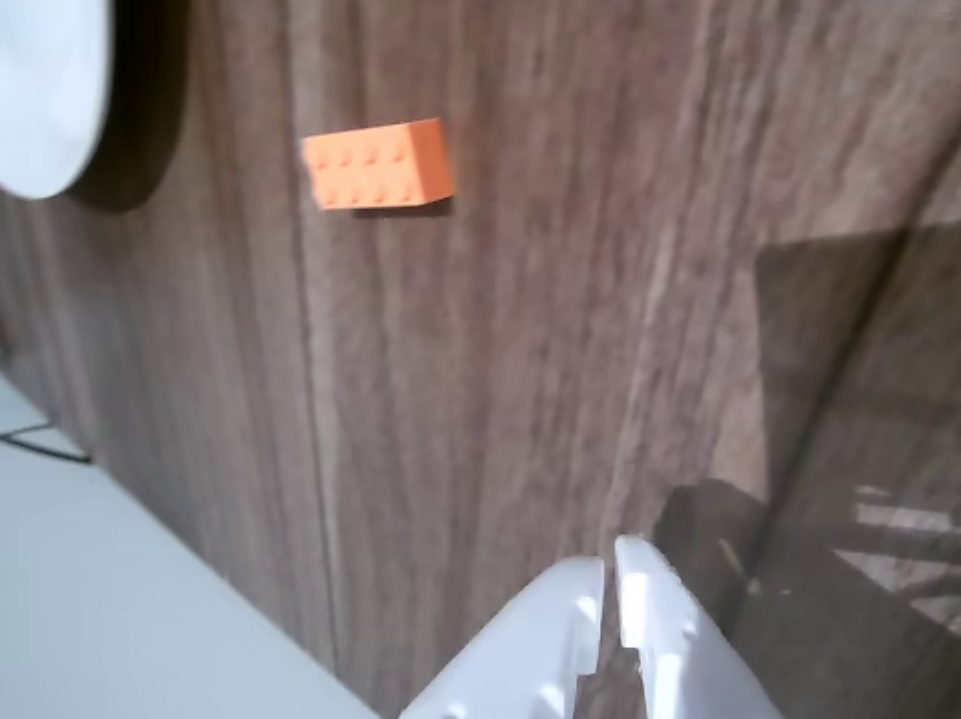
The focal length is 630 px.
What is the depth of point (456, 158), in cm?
14.0
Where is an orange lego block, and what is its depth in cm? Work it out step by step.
Pixel: (392, 165)
Edges: (373, 129), (384, 207)
Apparent size = sqrt((384 - 373)^2 + (207 - 129)^2) = 79 px
Real size ≈ 1.7 cm
Distance from the camera = focal length * real size / apparent size = 630 * 1.7 / 79 = 13.6 cm
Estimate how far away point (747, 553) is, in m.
0.131
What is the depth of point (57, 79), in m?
0.218
